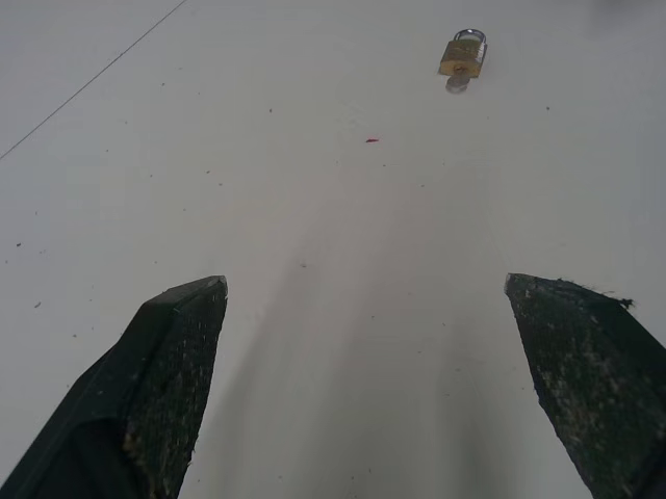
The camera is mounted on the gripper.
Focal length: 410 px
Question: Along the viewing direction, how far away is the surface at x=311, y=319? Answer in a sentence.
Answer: In this image, the depth of the surface at x=311, y=319 is roughly 17.3 cm.

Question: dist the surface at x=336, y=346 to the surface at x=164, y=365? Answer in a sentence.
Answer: The surface at x=336, y=346 and the surface at x=164, y=365 sit about 10.4 cm from each other.

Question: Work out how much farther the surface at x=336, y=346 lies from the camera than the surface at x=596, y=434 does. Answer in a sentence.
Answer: Seen from the camera, the surface at x=336, y=346 lies further off than the surface at x=596, y=434 by about 9.5 cm.

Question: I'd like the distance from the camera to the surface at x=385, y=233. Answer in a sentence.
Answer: The picture puts the surface at x=385, y=233 at a depth of 19.2 cm.

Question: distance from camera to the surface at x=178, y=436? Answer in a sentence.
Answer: The surface at x=178, y=436 has a depth from the camera of 7.1 cm.

